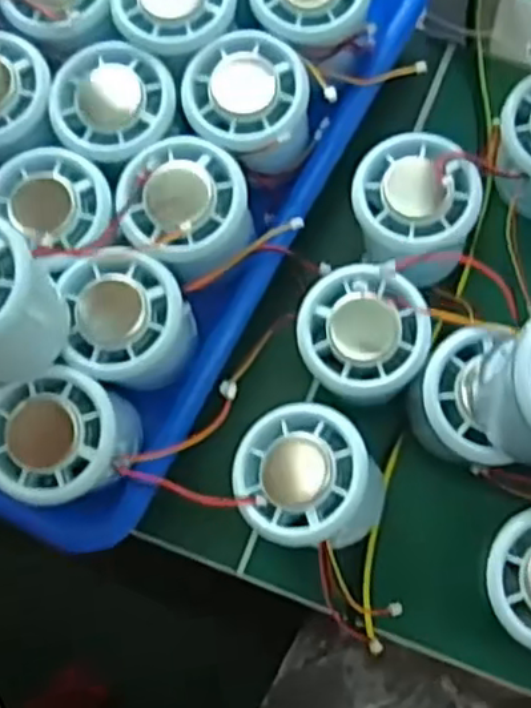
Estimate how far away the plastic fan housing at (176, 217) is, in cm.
38.0
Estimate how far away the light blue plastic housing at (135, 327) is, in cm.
37.0
